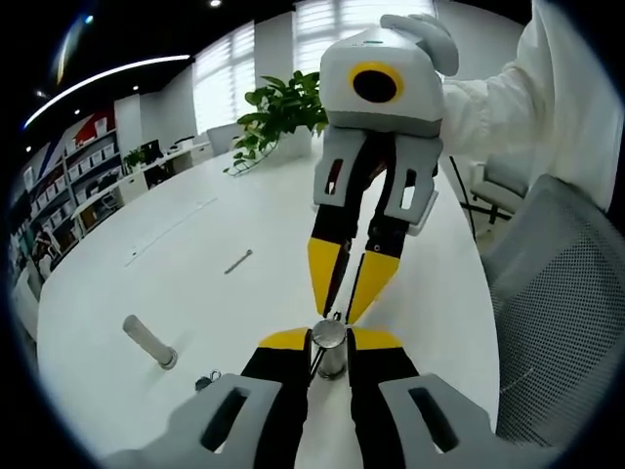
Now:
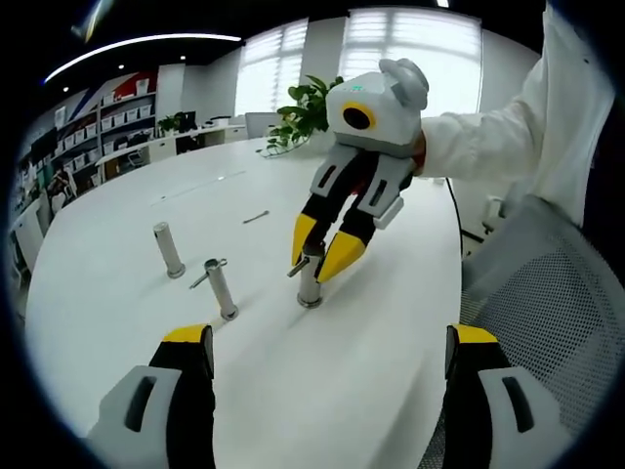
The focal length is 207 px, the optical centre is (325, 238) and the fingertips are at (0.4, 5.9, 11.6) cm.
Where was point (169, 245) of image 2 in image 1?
[148, 337]
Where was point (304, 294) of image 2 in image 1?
[324, 368]
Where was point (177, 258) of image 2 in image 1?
[163, 347]
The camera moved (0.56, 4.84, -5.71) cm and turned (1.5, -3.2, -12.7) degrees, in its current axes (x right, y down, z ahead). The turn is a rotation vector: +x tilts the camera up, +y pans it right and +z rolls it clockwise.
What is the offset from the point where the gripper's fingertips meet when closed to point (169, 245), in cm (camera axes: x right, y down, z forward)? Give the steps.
Match in image 1: (148, 337)
Lens distortion: too large to triangulate
Depth by eye ~ 18.1 cm
Right of the camera ~ -17.2 cm
Down from the camera ~ 0.8 cm
From the fingertips = (right, down, depth) - fingertips = (-17.2, 0.8, 18.1) - (0.4, 5.9, 11.6) = (-17.6, -5.1, 6.5) cm
Between the fingers? no
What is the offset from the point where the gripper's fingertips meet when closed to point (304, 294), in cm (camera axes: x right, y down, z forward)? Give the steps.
Match in image 1: (324, 368)
Lens distortion: too large to triangulate
Depth by eye ~ 19.3 cm
Right of the camera ~ -2.0 cm
Down from the camera ~ 5.4 cm
From the fingertips = (right, down, depth) - fingertips = (-2.0, 5.4, 19.3) - (0.4, 5.9, 11.6) = (-2.4, -0.5, 7.7) cm
Between the fingers? no
